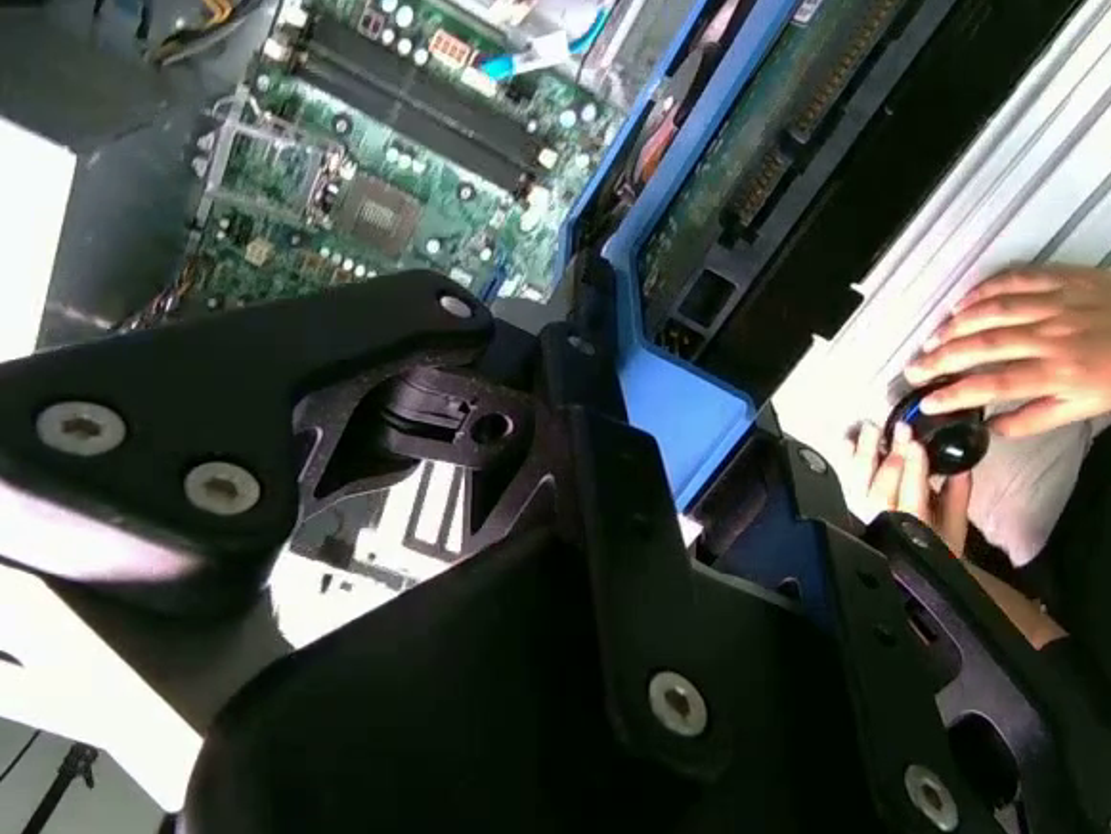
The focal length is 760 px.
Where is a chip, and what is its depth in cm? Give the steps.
Location: (375, 213)
Opposite edges: (342, 197), (412, 233)
Size in pixels = sqrt((412 - 342)**2 + (233 - 197)**2) = 79 px
True size ~ 4.3 cm
Distance from the camera = focal length * true size / size in pixels = 760 * 4.3 / 79 = 41.4 cm
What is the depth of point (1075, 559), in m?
0.688
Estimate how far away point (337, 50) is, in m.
0.387
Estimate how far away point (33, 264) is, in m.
0.301
